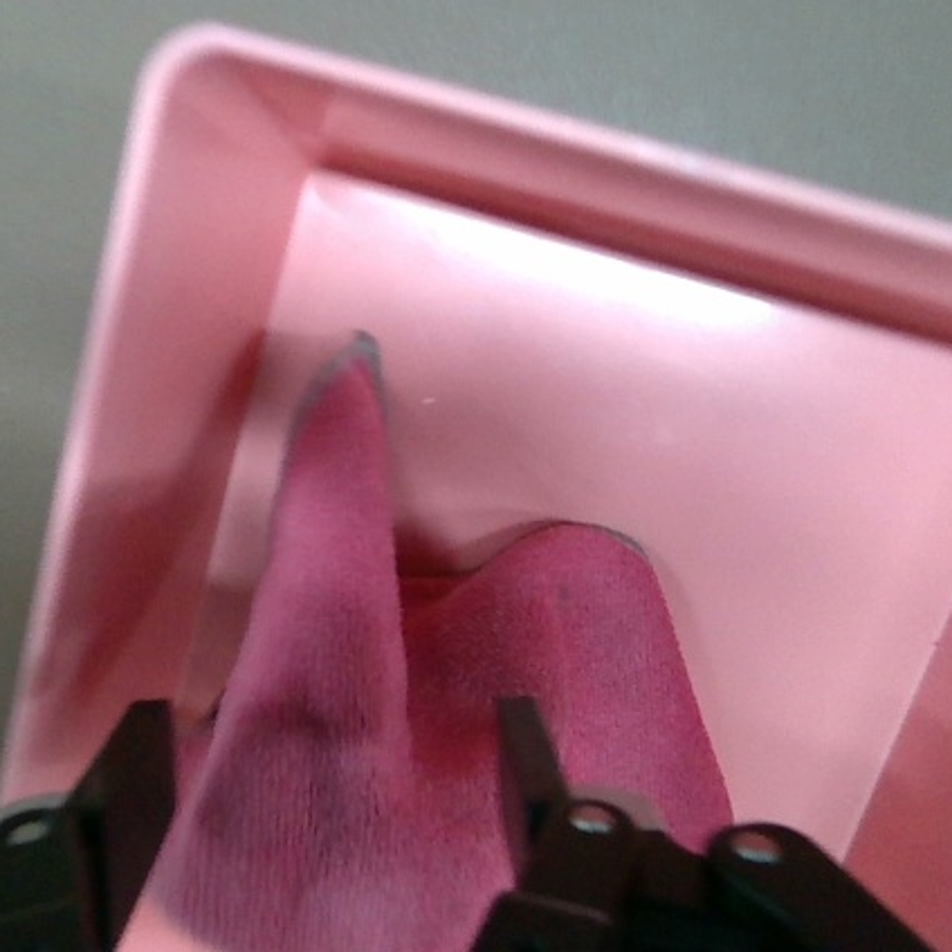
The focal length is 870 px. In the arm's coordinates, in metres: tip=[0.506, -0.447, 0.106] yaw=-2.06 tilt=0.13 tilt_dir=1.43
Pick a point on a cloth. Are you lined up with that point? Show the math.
Cloth: pixel (335, 827)
Spot straight below the gripper: (342, 718)
Gap right in the picture ≈ 0.001 m
Gap up in the picture ≈ -0.013 m
Picture right, in the arm's axes = (cos(yaw), sin(yaw)) = (cos(-2.06), sin(-2.06)) = (-0.470, -0.883)
Picture up, in the arm's axes = (-sin(yaw), cos(yaw)) = (0.883, -0.470)
Move = gap right × picture right + gap up × picture up = 0.001 × (-0.470, -0.883) + (-0.013) × (0.883, -0.470) = (-0.012, 0.005) m
Target = tip + move = (0.506, -0.447) + (-0.012, 0.005) = (0.494, -0.442) m
Distance to move = √((-0.012)² + 0.005²) = 0.013 m
Lined up (within 0.02 m)? 0.013 < 0.02, so yes
